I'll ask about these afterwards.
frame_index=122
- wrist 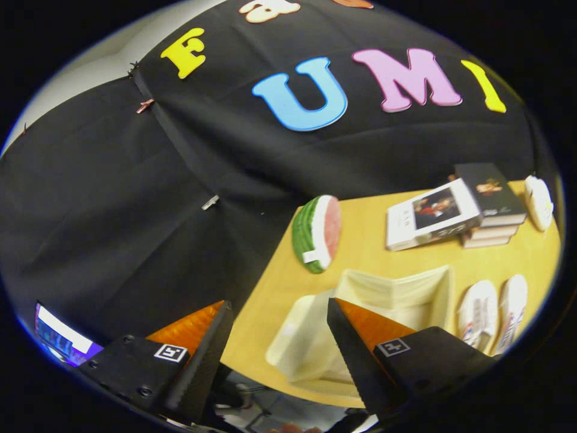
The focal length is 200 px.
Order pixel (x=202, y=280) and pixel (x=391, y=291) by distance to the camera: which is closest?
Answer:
Looks like pixel (x=391, y=291).
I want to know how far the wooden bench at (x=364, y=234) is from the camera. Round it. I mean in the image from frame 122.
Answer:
About 62 cm.
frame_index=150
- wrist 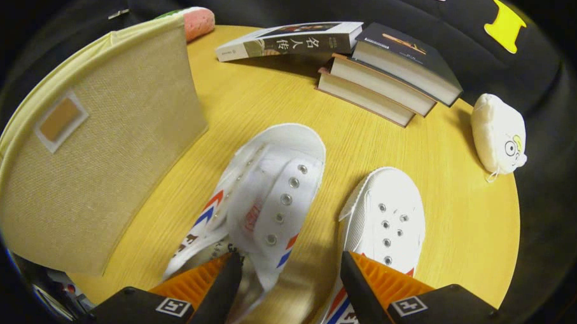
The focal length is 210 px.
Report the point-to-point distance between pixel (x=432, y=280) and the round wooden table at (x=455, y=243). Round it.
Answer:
The distance is about 7 cm.
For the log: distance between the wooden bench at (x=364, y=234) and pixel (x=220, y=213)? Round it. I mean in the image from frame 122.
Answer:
~73 cm
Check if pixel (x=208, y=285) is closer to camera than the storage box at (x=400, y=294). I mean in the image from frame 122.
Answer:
No
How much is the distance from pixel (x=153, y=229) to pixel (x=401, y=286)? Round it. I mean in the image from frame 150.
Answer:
Close to 23 cm.
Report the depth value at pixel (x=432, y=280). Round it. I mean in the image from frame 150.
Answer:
Pixel (x=432, y=280) sits about 16 cm away.
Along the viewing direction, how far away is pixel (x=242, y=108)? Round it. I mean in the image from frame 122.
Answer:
Depth: 70 cm.
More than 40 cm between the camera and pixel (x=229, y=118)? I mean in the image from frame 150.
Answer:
No
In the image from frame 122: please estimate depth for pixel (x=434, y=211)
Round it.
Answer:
43 cm from the camera.
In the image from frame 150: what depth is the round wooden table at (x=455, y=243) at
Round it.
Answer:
It's about 19 cm away.
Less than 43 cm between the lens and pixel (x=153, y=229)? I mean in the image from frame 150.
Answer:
Yes
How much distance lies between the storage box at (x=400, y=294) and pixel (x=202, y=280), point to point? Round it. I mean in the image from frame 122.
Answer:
About 84 cm, straight-line.
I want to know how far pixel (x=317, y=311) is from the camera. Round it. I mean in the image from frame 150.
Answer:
Looks like 15 cm.
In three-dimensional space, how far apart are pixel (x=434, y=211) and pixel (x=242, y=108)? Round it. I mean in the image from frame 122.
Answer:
Close to 82 cm.
